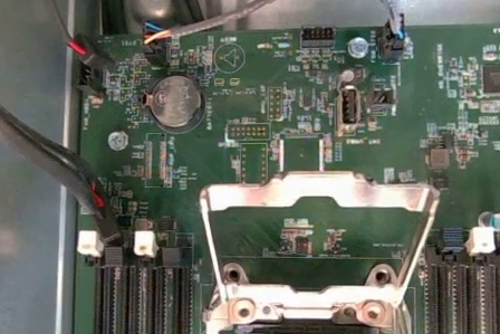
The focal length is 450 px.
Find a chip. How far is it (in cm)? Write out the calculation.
Location: (497, 76)
Edge pixels: (498, 65), (498, 94)
Size in pixels = 94 - 65 = 29 px
True size ~ 1.1 cm
Distance = focal length * true size / size in pixels = 450 * 1.1 / 29 = 17.1 cm
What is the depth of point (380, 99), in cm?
16.3
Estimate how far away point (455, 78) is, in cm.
16.8
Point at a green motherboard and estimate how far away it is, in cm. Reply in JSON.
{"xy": [454, 117], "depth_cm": 16.7}
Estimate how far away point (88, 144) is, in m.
0.178
